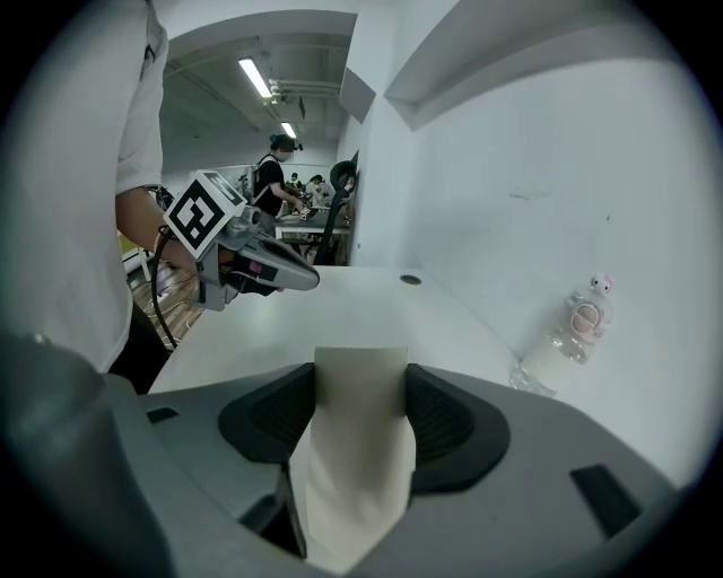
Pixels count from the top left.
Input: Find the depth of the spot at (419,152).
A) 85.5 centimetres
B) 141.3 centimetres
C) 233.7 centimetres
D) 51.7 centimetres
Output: D) 51.7 centimetres
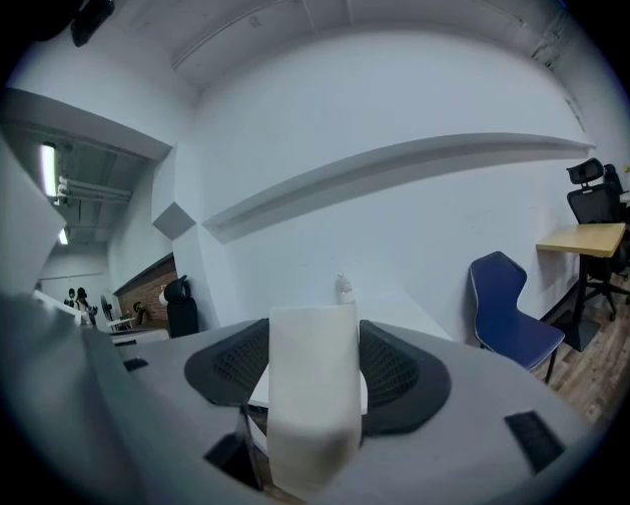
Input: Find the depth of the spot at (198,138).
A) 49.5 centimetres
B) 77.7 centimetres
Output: B) 77.7 centimetres
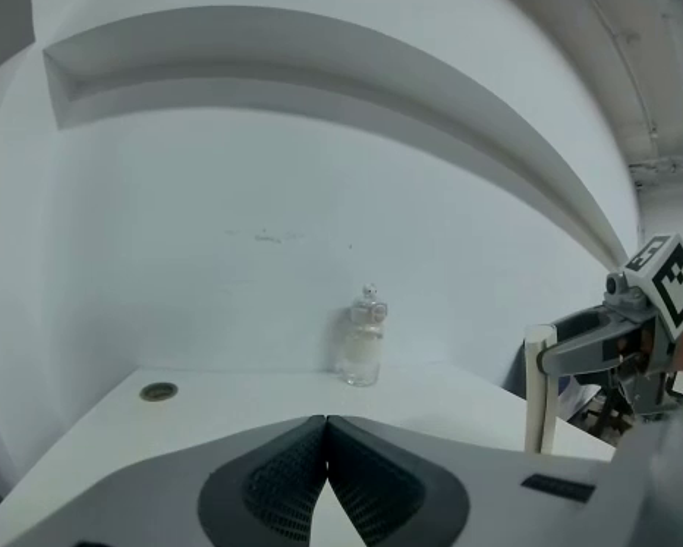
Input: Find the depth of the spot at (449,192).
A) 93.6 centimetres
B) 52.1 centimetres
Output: B) 52.1 centimetres
